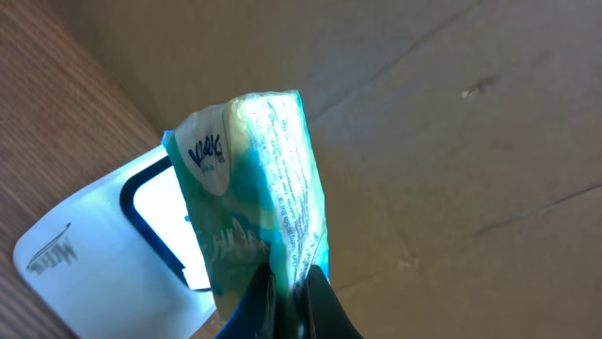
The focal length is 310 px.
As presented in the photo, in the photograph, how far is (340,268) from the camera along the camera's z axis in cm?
28.9

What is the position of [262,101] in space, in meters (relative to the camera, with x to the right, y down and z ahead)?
(-0.010, -0.018, 0.083)

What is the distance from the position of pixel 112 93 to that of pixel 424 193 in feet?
0.89

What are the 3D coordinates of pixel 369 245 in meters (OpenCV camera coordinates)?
(0.063, 0.068, 0.269)

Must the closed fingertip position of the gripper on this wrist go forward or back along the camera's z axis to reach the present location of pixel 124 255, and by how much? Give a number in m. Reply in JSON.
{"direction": "forward", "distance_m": 0.047}

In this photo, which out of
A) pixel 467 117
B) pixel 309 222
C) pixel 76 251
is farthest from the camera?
pixel 467 117

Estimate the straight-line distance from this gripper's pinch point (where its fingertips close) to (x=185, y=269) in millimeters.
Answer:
83

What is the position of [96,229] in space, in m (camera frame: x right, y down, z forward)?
(-0.093, 0.028, 0.140)

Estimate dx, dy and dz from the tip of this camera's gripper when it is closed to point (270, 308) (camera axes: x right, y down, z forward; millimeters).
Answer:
(-6, -4, -27)

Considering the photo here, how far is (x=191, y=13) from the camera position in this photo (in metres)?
0.23

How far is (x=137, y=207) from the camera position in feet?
0.49

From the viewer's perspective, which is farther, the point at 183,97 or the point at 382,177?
the point at 183,97

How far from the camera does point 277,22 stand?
8.49 inches

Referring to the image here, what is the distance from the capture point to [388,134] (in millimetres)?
224

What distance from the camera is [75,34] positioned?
10.30 inches

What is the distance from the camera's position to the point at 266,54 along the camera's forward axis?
0.23 metres

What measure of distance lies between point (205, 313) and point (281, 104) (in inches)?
4.83

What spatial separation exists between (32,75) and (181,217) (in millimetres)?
164

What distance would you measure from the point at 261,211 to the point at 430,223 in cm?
20.1

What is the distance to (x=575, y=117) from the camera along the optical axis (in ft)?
0.61

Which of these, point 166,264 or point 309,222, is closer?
point 309,222

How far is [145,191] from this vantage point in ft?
0.51

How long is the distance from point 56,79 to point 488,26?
0.30 meters

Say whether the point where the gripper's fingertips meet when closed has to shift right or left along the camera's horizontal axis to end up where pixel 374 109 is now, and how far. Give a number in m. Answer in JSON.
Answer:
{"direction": "right", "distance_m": 0.055}

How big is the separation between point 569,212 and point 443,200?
3.16 inches

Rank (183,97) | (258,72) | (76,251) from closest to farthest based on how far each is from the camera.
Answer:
(76,251) < (258,72) < (183,97)

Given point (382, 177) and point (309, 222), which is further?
point (382, 177)
